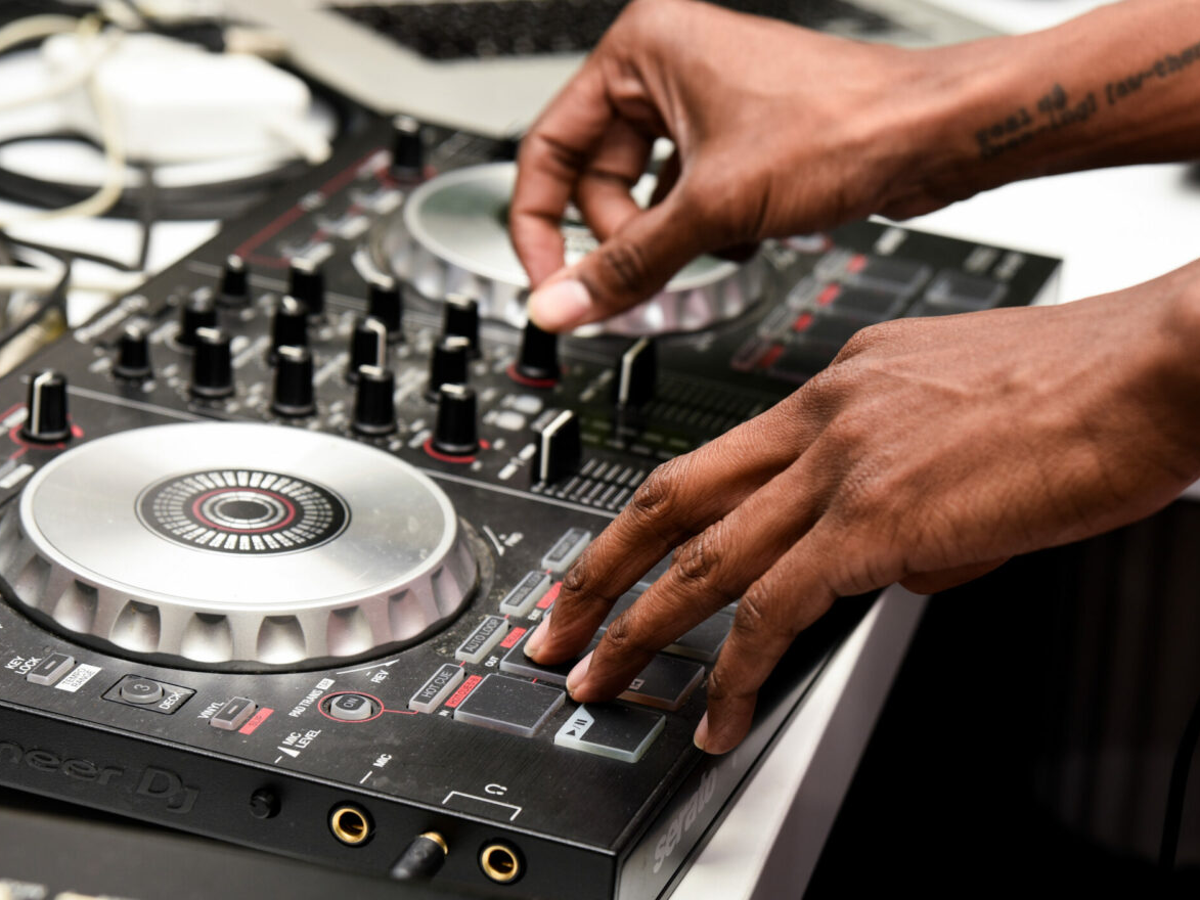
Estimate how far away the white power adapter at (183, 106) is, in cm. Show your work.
Opposite edges: (42, 48), (327, 155)
Real size ~ 24.3 cm
Size in pixels = sqrt((327 - 42)**2 + (155 - 48)**2) = 304 px
Focal length ~ 1560 px
Distance from the camera = focal length * real size / size in pixels = 1560 * 24.3 / 304 = 124.7 cm
